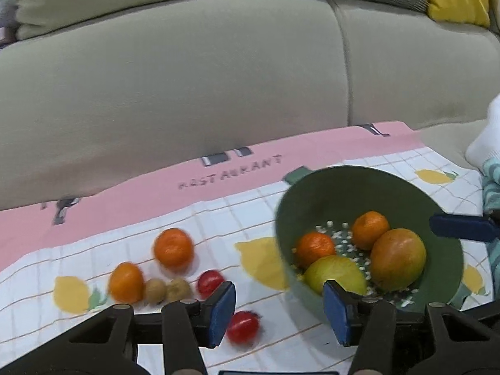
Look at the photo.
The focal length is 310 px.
For someone standing across from the camera and looking straight back at it, is the large orange-red mango-like fruit @ (399, 259) to the right or left of the bigger mandarin @ (173, 249)?
Answer: Left.
If a marble started at the round dark-green colander bowl @ (364, 191) and rolled straight toward the left edge of the photo, would it cross the photo's centre line?
Answer: Yes.
Suppose the image is rotated so its right edge becomes the top edge. Would the large orange-red mango-like fruit @ (399, 259) be above or below the bigger mandarin @ (173, 249)?
Answer: Above.
Suppose a sheet of paper hides the photo's right half. Would most of the round dark-green colander bowl @ (364, 191) be hidden?
Answer: Yes.
